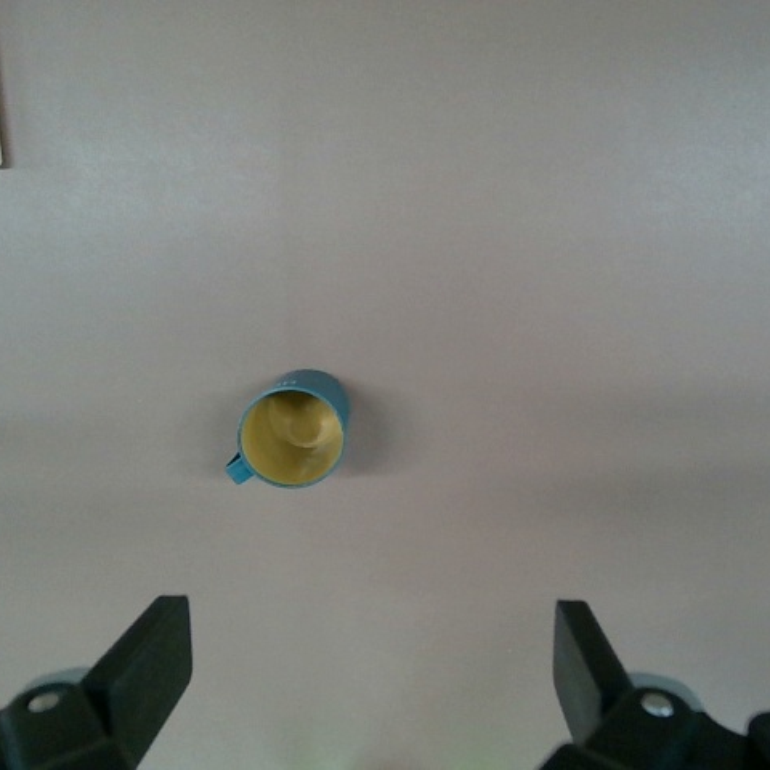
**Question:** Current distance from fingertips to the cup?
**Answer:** Approximately 421mm.

